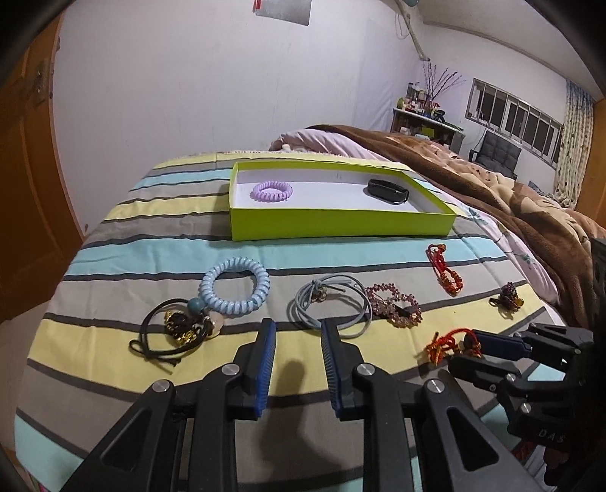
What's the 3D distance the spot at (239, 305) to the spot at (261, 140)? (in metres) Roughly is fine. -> Around 1.44 m, point to point.
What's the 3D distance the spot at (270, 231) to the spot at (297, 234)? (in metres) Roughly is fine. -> Around 0.03 m, point to point.
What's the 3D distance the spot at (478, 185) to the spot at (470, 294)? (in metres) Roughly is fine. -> Around 0.68 m, point to point.
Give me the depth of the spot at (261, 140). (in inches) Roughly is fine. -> It's 52 in away.
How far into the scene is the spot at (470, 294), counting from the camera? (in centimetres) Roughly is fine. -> 20 cm from the camera.
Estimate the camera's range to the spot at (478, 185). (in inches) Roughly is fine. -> Roughly 24 in from the viewpoint.
